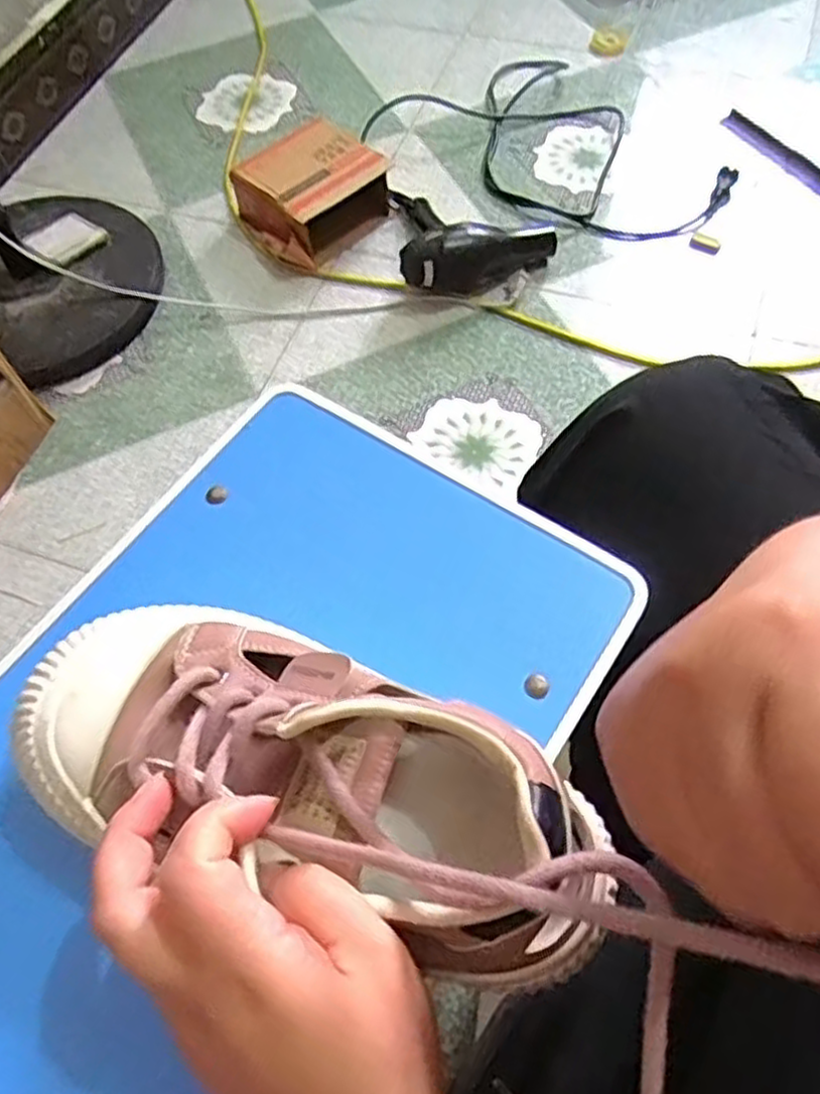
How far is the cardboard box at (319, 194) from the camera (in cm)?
111.7
